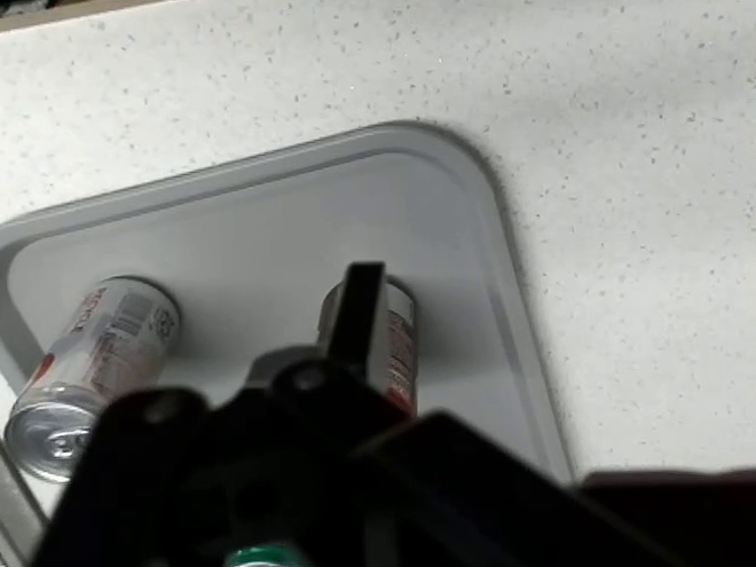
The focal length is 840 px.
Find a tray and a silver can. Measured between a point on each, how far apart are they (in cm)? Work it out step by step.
Tray: at (242, 233), depth ≈ 46.5 cm
Silver can: at (104, 356), depth ≈ 42.0 cm
Gap across the image ≈ 8.3 cm
Depth gap = 46.5 - 42.0 = 4.5 cm
Distance = √(gap across the image² + depth gap²) = √(8.3² + 4.5²) = 9.4 cm
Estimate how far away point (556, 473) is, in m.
0.554
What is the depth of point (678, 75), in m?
0.433
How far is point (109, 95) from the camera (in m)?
0.428
